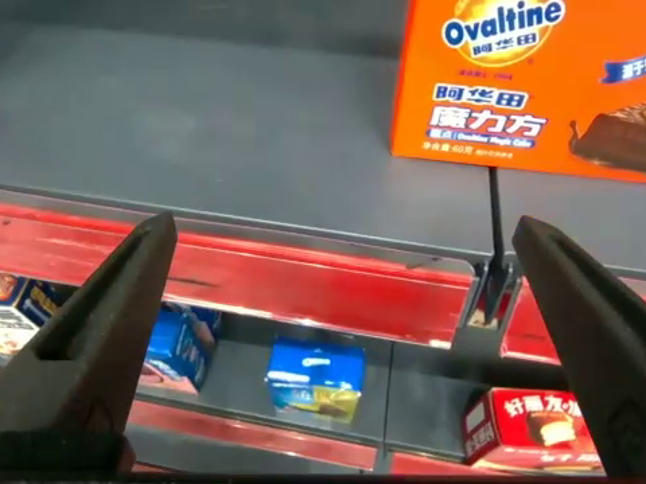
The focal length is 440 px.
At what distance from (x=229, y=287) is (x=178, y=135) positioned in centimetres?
8.8

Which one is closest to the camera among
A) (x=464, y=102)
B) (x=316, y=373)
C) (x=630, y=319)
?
(x=630, y=319)

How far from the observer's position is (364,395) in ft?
1.904

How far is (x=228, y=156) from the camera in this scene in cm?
22.8

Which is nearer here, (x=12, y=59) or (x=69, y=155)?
(x=69, y=155)

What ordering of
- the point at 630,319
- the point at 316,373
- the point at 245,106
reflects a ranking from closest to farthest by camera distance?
the point at 630,319 < the point at 245,106 < the point at 316,373

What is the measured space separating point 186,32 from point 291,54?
0.075 m

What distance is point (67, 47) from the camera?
28.2 cm

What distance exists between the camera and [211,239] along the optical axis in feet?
0.666

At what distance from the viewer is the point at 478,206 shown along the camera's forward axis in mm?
210

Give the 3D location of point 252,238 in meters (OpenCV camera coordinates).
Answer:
(-0.033, -0.002, 0.202)

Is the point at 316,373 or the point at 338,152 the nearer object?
the point at 338,152

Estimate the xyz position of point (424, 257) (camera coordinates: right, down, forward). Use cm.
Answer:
(4.5, 0.7, 19.5)

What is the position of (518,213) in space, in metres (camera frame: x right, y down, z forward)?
(0.092, -0.014, 0.208)

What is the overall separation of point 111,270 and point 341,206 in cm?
13.0

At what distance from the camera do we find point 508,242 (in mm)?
198

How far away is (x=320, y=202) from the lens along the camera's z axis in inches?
8.34

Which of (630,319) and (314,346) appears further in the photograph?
(314,346)

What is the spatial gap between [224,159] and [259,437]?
17.90 inches

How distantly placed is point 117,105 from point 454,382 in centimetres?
51.6

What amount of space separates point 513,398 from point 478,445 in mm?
73

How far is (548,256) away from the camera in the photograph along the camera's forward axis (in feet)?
0.352

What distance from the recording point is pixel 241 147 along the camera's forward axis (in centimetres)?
23.2
